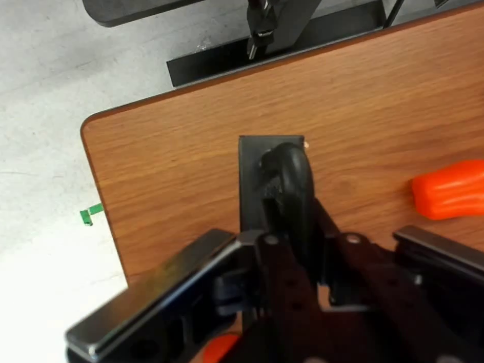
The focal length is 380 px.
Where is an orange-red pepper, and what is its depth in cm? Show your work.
Location: (459, 191)
Opposite edges: (460, 162), (465, 216)
Span in the image = √((465 − 460)² + (216 − 162)²) = 54 px
Real span ≈ 4.4 cm
Depth = focal length × real span / span in the image = 380 × 4.4 / 54 = 31.0 cm
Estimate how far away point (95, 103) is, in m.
1.044
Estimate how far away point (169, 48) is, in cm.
102.6
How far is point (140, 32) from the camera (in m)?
1.019
